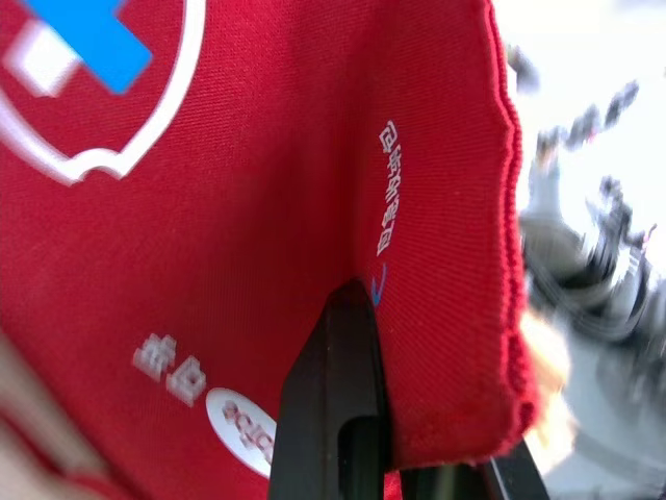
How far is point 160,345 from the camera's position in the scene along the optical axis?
0.12 m

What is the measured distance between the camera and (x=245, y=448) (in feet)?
0.41

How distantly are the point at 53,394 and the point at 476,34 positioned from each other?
0.15 meters

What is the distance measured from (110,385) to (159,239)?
54 mm

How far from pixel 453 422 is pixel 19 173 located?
0.412 feet

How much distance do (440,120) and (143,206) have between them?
78mm

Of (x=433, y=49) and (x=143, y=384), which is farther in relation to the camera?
(x=143, y=384)

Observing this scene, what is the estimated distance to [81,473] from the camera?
14.0 cm

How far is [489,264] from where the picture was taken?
0.05 metres

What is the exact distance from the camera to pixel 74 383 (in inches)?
5.04

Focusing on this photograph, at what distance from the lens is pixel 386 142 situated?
0.254 feet

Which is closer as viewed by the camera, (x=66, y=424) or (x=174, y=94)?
(x=174, y=94)

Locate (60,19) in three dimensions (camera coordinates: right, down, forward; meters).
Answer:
(-0.070, -0.060, 0.104)

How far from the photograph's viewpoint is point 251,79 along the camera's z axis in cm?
9.8

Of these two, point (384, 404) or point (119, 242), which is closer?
point (384, 404)

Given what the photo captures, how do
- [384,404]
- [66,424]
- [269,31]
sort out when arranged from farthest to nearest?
[66,424], [269,31], [384,404]

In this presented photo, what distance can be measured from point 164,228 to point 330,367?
0.07 meters

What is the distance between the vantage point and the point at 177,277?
4.30 inches

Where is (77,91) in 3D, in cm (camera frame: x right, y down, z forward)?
(-6.7, -4.2, 10.6)

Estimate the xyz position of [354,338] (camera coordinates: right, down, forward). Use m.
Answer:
(0.003, 0.013, 0.066)

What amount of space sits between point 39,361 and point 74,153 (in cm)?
6.7

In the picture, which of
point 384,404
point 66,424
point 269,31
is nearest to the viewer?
point 384,404

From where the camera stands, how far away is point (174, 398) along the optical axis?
4.84 inches
